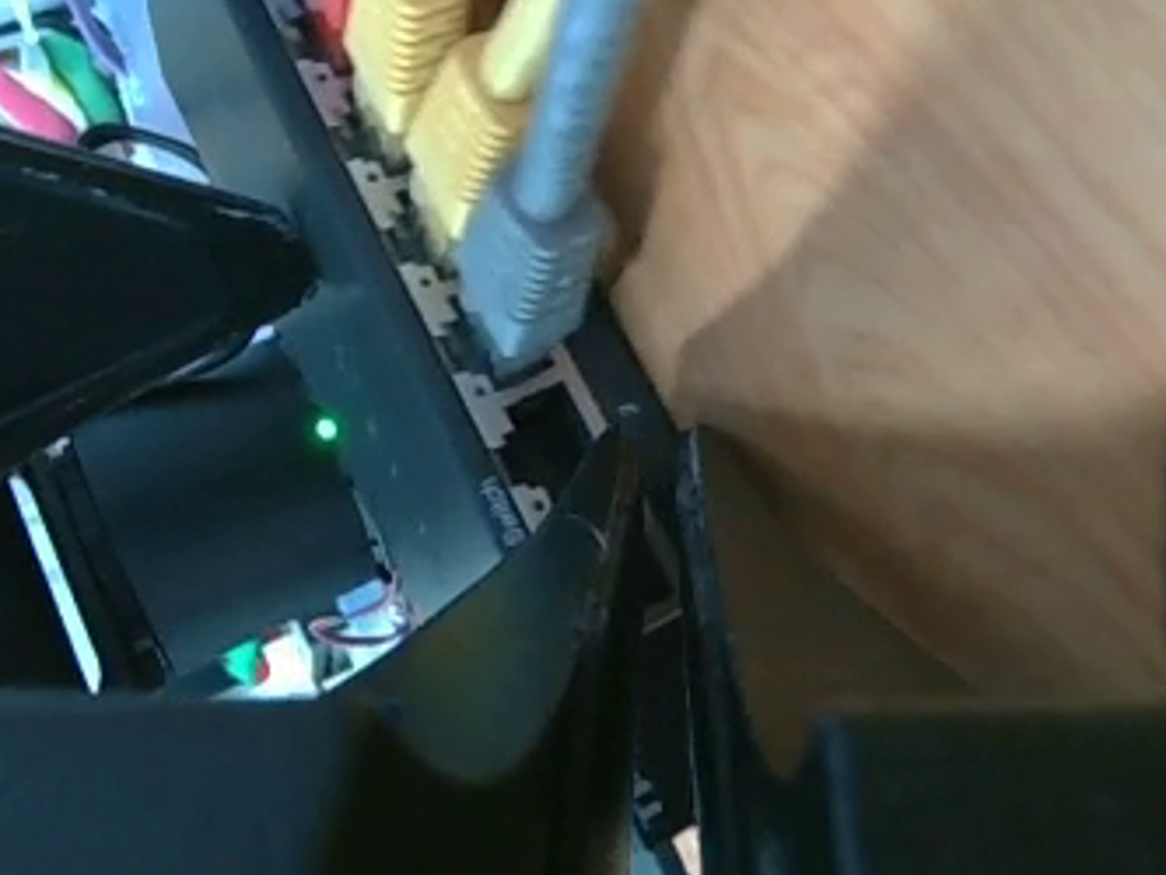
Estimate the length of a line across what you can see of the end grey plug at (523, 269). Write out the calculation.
Real span ≈ 1.4 cm
Edge pixels: (460, 246), (585, 293)
Span in pixels = √((585 − 460)² + (293 − 246)²) = 134 px
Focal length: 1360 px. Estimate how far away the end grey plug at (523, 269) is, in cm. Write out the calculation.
Distance = focal length × real span / span in pixels = 1360 × 1.4 / 134 = 14.2 cm
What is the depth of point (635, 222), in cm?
14.3
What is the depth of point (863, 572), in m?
0.127
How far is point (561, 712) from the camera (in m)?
0.072
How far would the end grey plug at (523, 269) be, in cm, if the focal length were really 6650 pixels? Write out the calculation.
Distance = focal length × real span / span in pixels = 6650 × 1.4 / 134 = 69.5 cm
